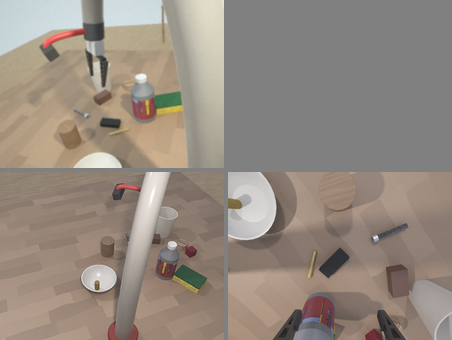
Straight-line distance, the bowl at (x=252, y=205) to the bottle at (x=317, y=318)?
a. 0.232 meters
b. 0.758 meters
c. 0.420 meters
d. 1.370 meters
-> a
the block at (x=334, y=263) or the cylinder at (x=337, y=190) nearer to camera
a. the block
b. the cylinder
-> b
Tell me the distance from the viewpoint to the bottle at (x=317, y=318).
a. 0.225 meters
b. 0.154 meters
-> a
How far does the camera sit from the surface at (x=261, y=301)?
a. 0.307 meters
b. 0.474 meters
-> a
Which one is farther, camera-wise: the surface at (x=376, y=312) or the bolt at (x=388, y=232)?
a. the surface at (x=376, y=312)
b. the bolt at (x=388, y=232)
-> a
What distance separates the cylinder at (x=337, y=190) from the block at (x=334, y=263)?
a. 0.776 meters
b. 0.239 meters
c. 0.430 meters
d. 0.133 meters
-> d
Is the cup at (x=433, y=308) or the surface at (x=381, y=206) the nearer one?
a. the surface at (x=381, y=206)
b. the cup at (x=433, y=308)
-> b
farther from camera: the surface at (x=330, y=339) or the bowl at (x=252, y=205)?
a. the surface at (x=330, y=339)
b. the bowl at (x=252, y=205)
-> b
